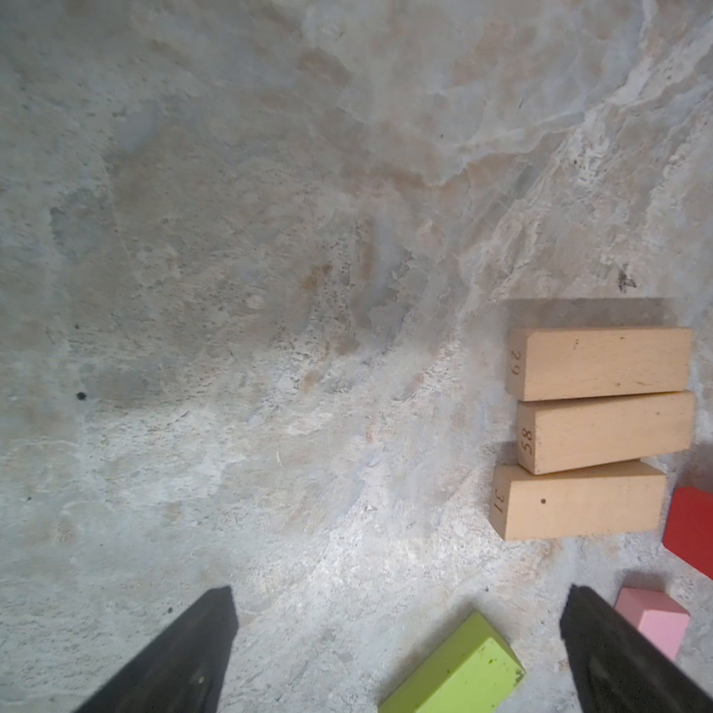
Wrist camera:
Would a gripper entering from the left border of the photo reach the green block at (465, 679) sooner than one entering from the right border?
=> no
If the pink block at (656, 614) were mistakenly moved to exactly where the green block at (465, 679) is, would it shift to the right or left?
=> left
